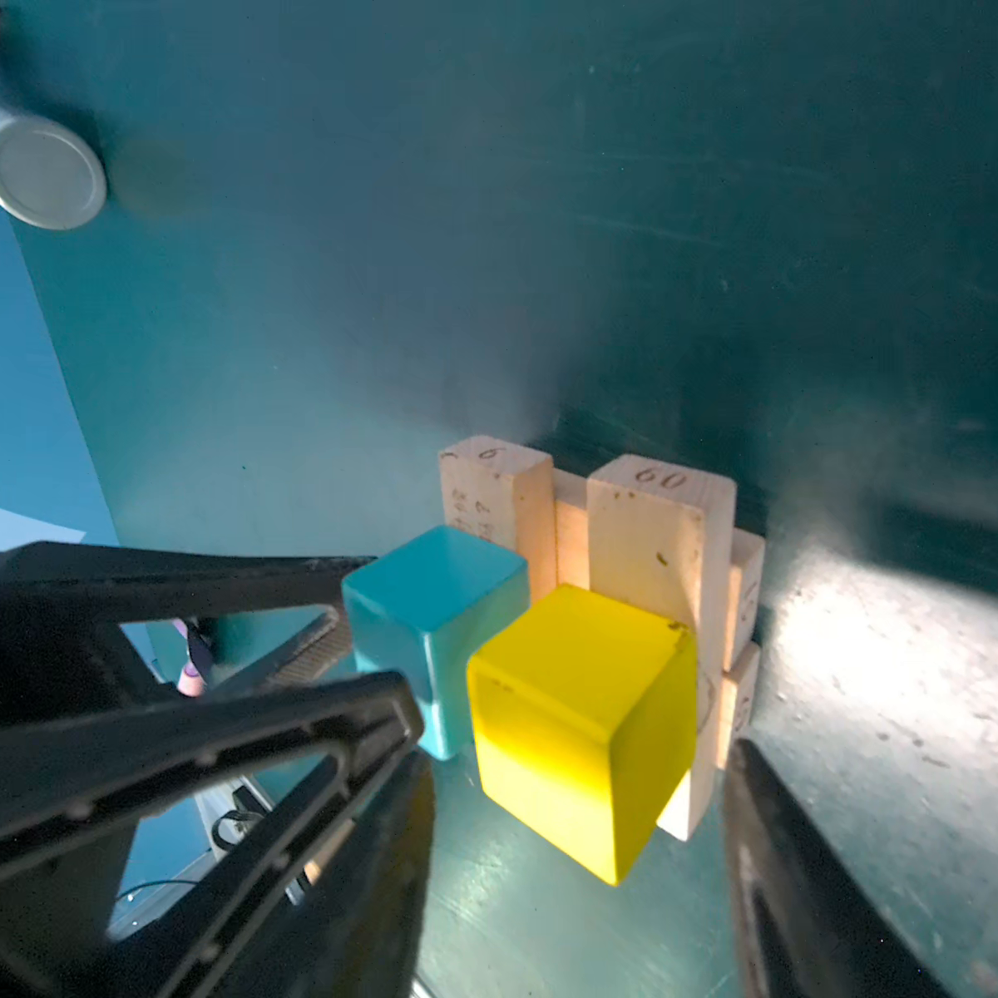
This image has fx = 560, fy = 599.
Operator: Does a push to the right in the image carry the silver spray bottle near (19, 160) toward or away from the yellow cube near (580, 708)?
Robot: toward
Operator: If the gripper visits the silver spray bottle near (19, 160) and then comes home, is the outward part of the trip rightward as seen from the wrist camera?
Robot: no
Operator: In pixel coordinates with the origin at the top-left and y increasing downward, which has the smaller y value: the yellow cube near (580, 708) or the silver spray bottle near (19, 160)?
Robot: the silver spray bottle
